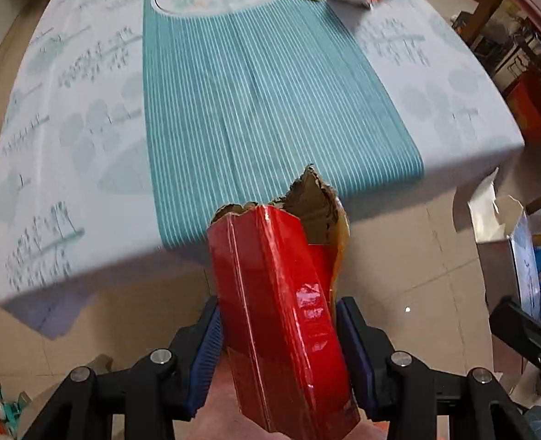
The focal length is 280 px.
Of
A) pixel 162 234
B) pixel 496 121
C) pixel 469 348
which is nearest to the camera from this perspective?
pixel 162 234

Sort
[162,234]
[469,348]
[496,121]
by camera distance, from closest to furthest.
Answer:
[162,234] → [496,121] → [469,348]

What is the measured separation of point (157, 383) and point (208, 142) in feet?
0.647

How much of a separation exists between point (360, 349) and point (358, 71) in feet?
0.852

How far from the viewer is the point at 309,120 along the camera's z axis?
230 mm

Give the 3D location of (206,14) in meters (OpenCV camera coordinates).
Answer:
(-0.078, -0.247, 0.269)

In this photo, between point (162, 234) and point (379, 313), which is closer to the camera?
point (162, 234)

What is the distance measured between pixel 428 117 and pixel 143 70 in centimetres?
29.4

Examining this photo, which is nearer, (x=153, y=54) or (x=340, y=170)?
(x=340, y=170)

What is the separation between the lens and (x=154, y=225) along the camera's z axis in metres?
0.210

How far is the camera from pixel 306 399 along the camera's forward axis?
0.070m

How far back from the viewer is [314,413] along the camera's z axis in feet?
0.228

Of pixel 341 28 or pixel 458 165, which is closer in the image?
pixel 458 165

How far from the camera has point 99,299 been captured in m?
0.825

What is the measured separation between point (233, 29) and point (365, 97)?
16.3cm

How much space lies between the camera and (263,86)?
239 millimetres

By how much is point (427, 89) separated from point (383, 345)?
274 millimetres

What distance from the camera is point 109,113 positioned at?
238 mm

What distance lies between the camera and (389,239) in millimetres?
860

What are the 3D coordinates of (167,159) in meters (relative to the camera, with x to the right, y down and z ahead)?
(-0.086, -0.052, 0.224)

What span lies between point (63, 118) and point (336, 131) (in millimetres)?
292

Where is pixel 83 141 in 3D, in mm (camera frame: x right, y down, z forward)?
(-188, -81, 231)

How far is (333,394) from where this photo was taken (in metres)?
0.075
